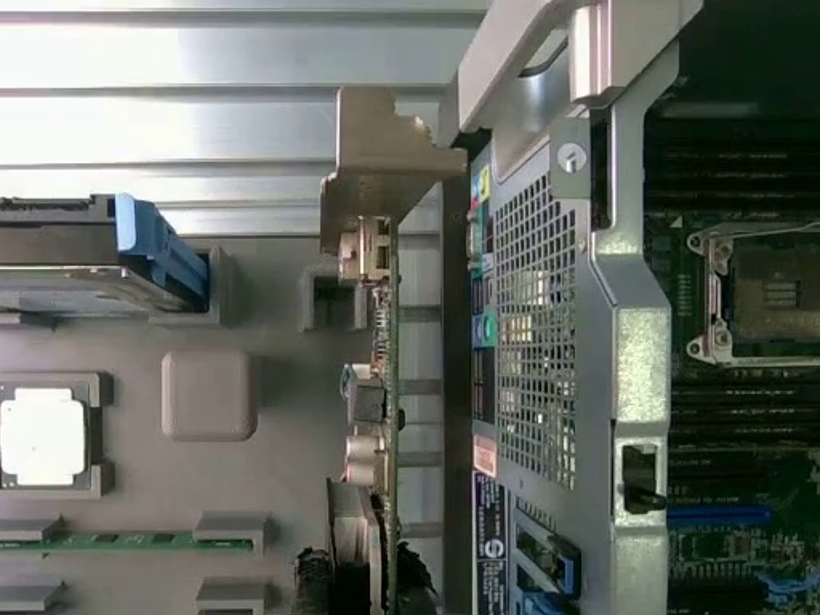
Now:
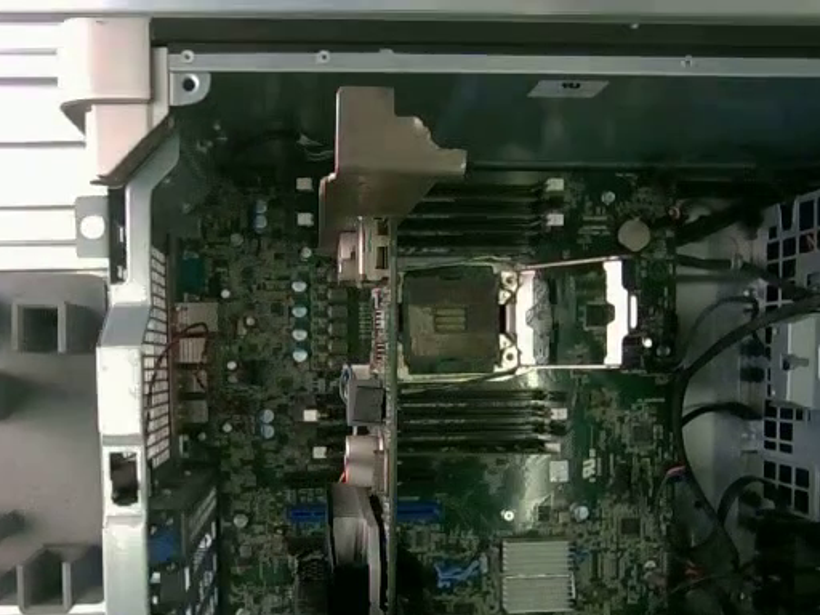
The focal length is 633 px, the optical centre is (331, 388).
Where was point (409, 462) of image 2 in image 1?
[728, 458]
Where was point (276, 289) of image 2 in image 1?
hidden
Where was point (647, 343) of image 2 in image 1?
out of view
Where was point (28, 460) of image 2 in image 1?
[285, 457]
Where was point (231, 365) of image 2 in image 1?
hidden
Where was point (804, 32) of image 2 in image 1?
out of view
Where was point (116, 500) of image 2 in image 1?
[626, 507]
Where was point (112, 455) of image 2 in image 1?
[625, 449]
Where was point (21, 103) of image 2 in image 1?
[279, 43]
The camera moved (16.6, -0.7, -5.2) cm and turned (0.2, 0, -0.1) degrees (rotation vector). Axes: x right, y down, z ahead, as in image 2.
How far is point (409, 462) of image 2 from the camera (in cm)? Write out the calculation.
In image 1: (728, 458)
Lens distortion: small
With the camera's turn undone = (728, 458) rotated by (-0.2, 0, 0.1) degrees = (728, 461)
Disparity in x = 728 − 409 = 319 px
Pixels from centre = 728 − 331 = 397 px
Depth = (focal length × move right − pixels from centre × move ahead) / disparity = (633 × 16.6 − 397 × (-5.2)) / 319 = (10507.8 − (-2064.4)) / 319 = 12572.2 / 319 = 39.4 cm
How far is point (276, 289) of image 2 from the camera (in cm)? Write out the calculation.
In image 1: hidden, so can't triangulate
Depth by eye ≈ 38.0 cm
